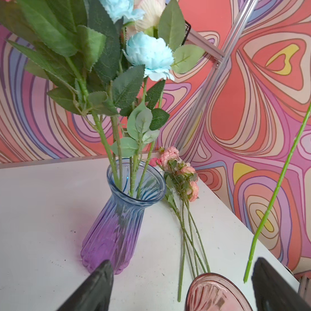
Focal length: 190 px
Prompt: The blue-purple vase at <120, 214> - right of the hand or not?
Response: No

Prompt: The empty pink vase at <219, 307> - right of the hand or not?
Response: Yes

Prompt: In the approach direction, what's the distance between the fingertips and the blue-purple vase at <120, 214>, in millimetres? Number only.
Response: 187

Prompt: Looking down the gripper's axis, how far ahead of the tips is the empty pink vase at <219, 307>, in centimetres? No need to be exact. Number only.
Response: 8

